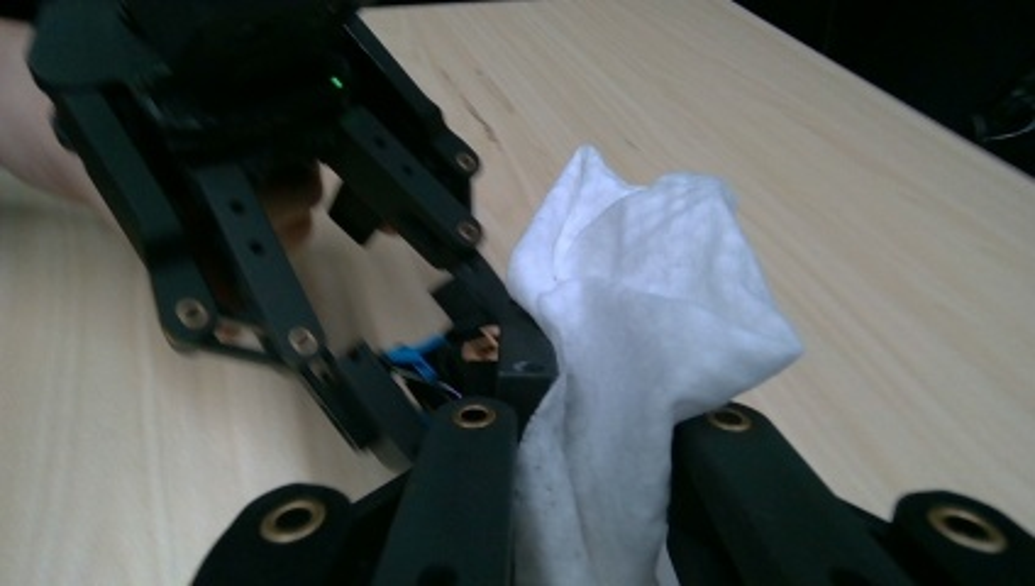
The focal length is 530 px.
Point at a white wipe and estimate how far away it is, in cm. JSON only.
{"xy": [623, 355], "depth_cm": 7.5}
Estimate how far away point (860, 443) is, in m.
0.200
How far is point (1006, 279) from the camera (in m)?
0.278
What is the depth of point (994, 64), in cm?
120.4
